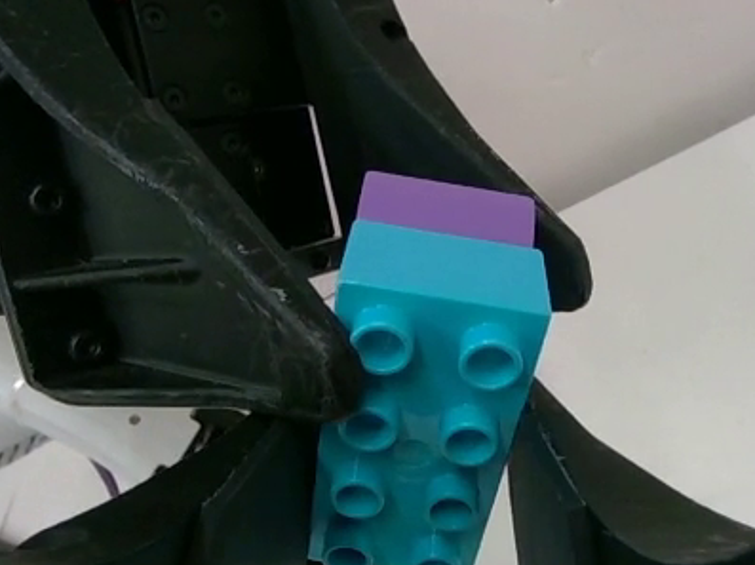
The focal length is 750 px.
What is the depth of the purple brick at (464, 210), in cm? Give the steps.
Real size ≈ 3.0 cm
Edge pixels: (362, 194), (533, 222)
Apparent size = √((533 − 362)² + (222 − 194)²) = 173 px
Depth = focal length × real size ÷ apparent size = 750 × 3.0 ÷ 173 = 13.0 cm
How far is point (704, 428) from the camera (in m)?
0.460
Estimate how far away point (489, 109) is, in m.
0.660
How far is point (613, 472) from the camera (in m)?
0.092
